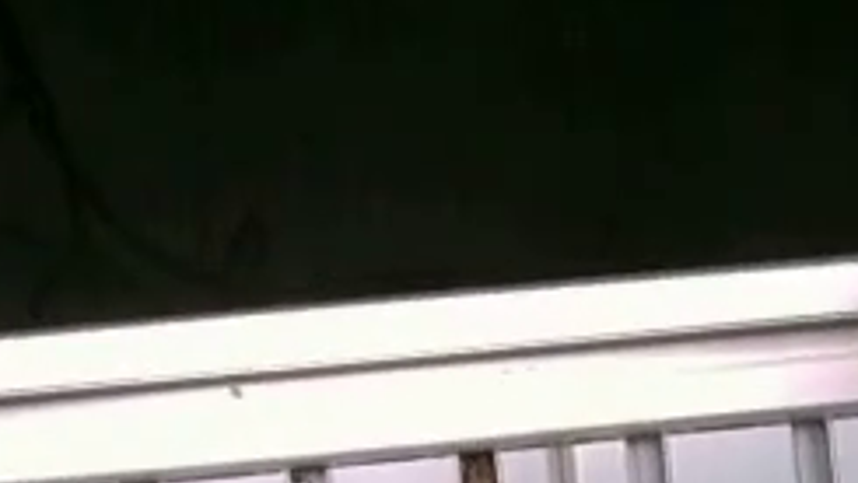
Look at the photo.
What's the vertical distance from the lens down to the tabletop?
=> 12.9 inches
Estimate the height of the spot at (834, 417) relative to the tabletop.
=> 0.0 inches
